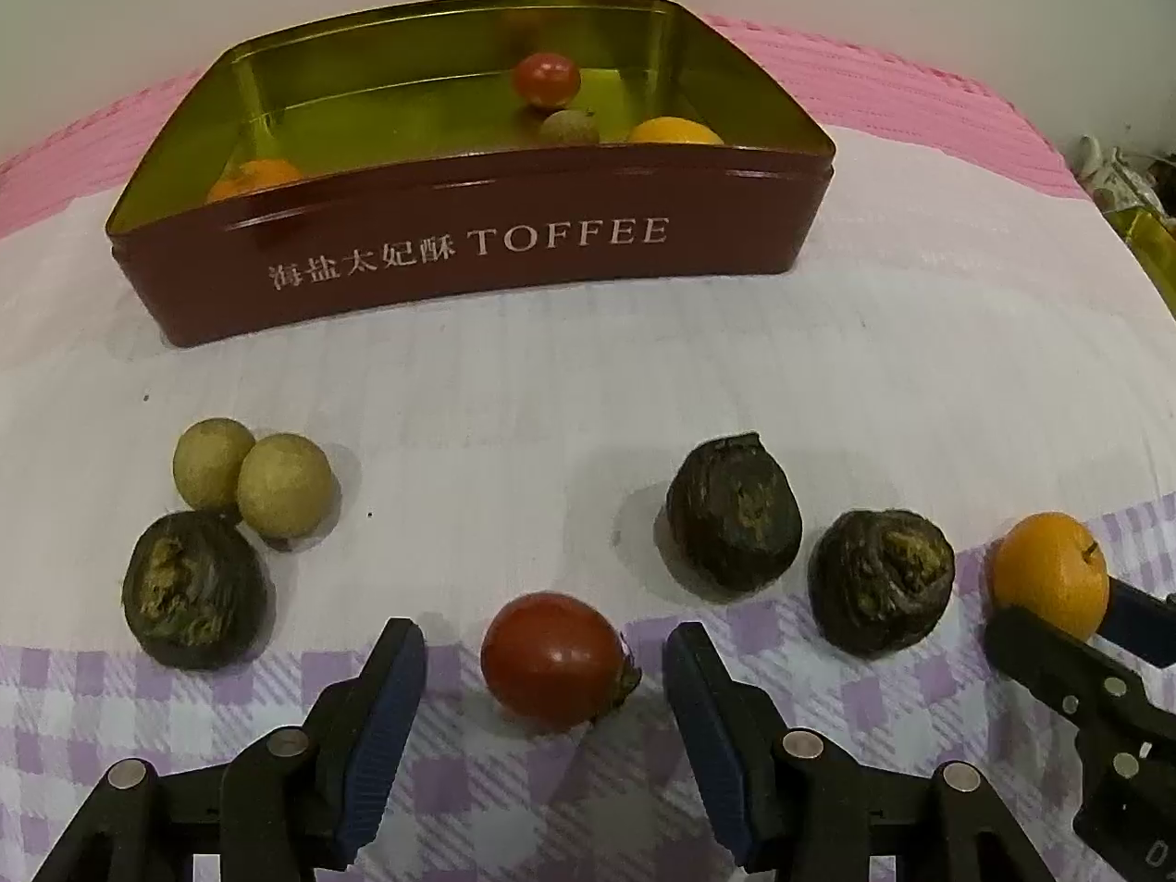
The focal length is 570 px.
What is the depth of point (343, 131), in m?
0.224
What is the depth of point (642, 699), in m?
0.121
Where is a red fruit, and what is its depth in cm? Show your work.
Pixel: (557, 665)
Opposite edges: (493, 694), (611, 627)
Span in pixels = sqrt((611 - 493)^2 + (694 - 627)^2) = 136 px
Physical span ≈ 2.6 cm
Depth = focal length * physical span / span in pixels = 570 * 2.6 / 136 = 10.9 cm
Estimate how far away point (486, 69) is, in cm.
24.6
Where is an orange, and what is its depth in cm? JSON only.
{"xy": [665, 127], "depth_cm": 16.9}
